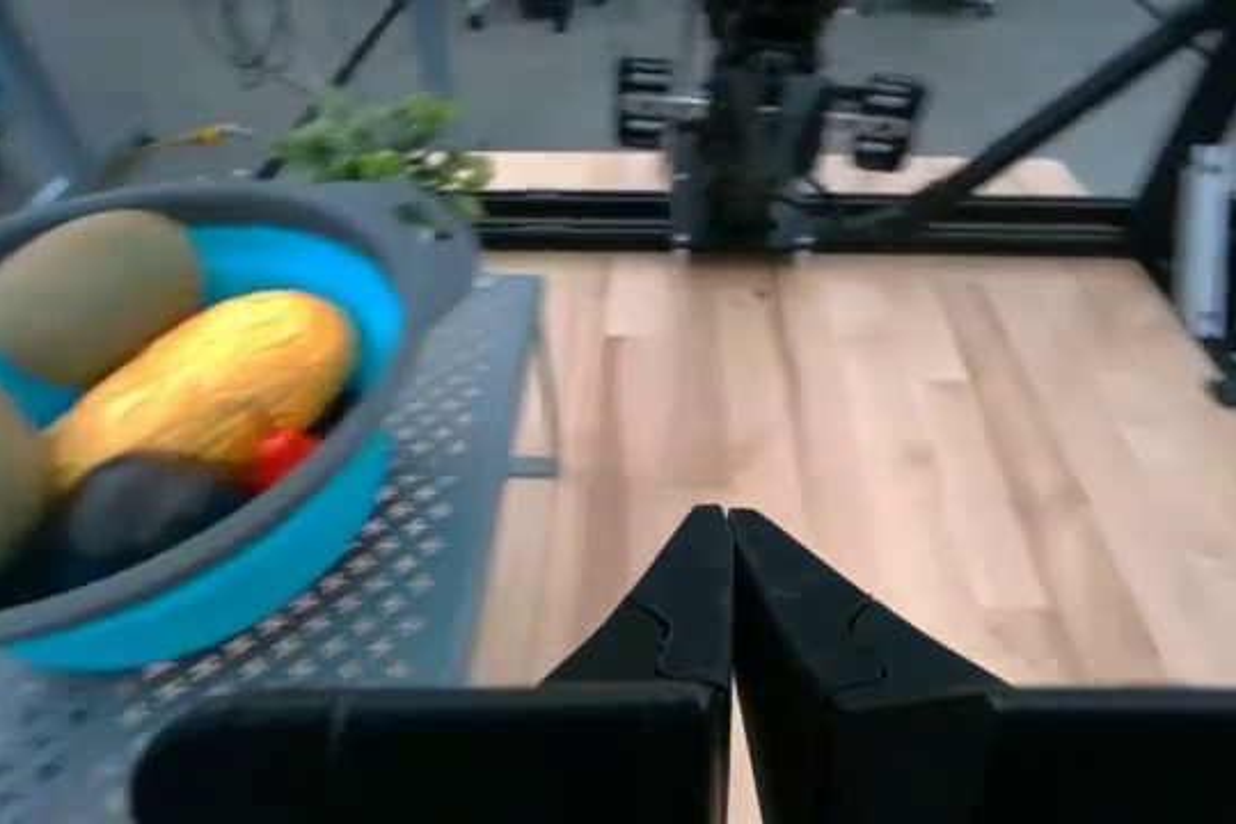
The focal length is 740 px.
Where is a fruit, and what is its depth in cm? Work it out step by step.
Location: (97, 284)
Edges: (49, 232), (133, 352)
Size in the image = sqrt((133 - 49)**2 + (352 - 232)**2) = 146 px
Physical size ~ 4.8 cm
Depth = focal length * physical size / size in the image = 740 * 4.8 / 146 = 24.3 cm
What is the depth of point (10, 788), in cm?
20.8
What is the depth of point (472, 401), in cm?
31.5
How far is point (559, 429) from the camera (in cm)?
51.6
